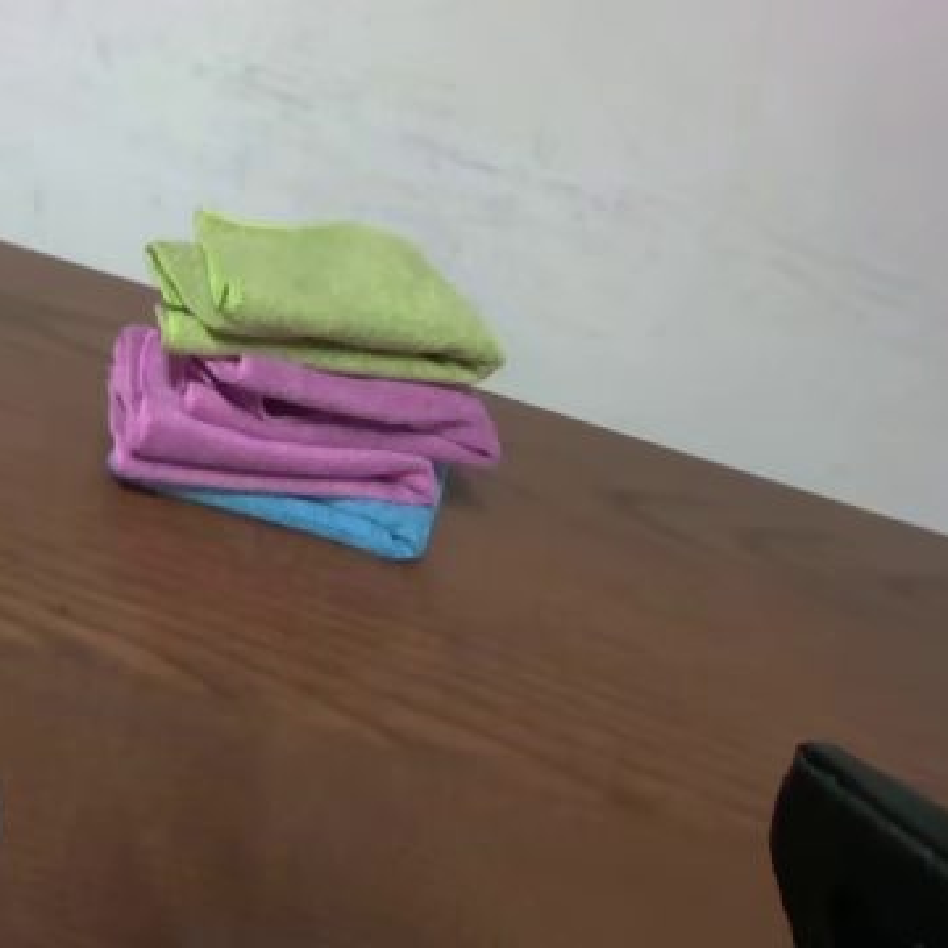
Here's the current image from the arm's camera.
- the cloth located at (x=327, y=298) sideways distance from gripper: left by 2.3 centimeters
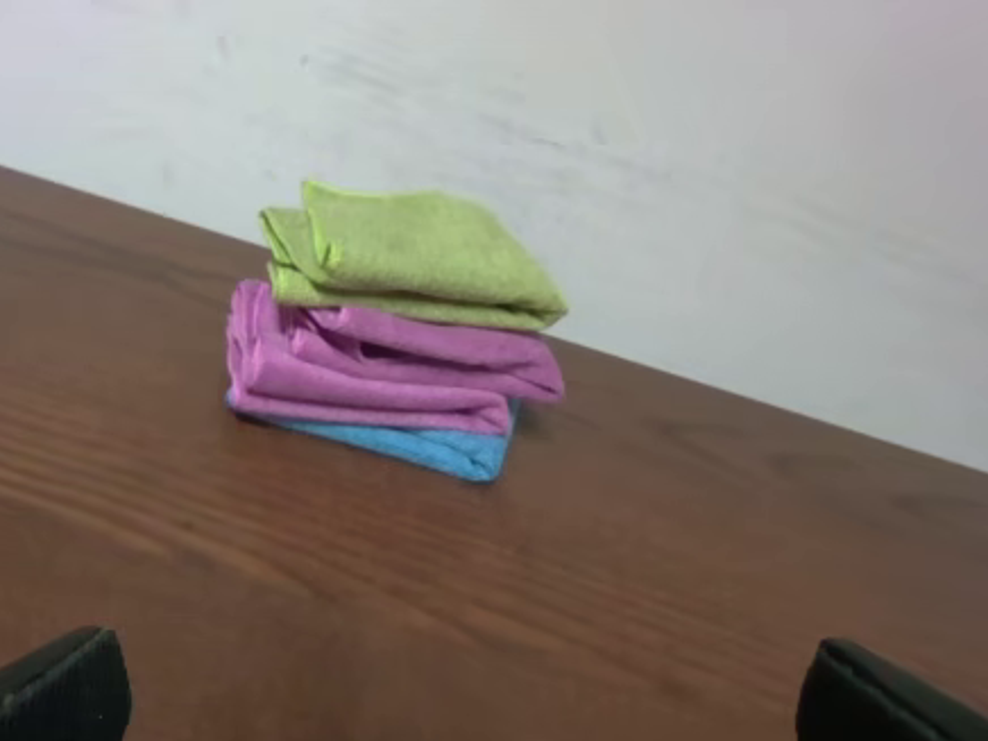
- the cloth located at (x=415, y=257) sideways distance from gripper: left by 2.3 centimeters
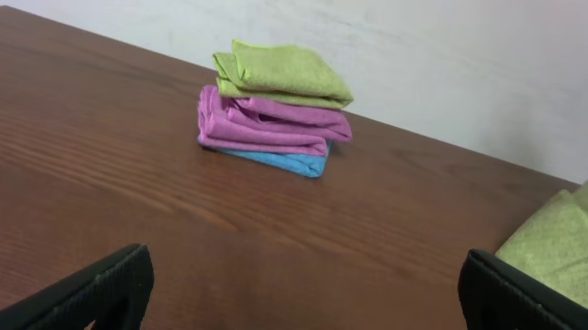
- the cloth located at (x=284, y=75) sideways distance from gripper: left by 2.3 centimeters
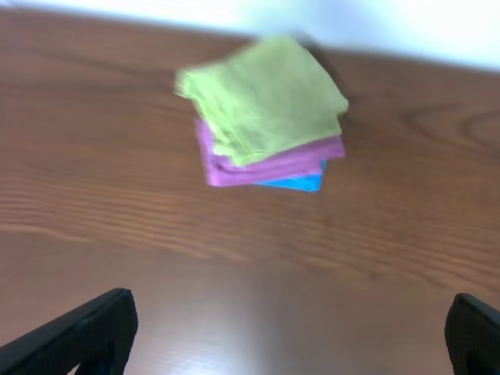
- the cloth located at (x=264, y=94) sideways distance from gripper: left by 3.0 centimeters
